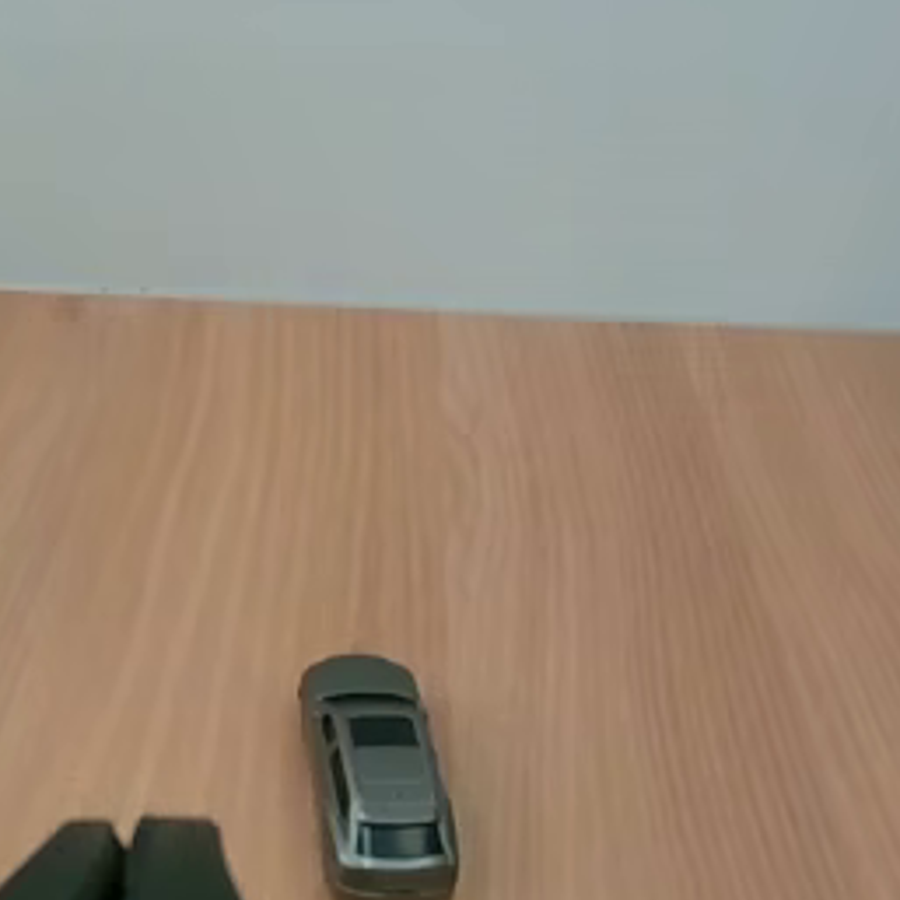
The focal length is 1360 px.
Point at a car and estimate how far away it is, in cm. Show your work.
Pixel: (376, 779)
Edge pixels: (316, 793), (440, 773)
Span in pixels = √((440 − 316)² + (793 − 773)²) = 126 px
Actual span ≈ 2.5 cm
Depth = focal length × actual span ÷ span in pixels = 1360 × 2.5 ÷ 126 = 27.0 cm
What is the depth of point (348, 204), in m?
0.466
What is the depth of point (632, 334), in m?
0.472
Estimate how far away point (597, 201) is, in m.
0.460
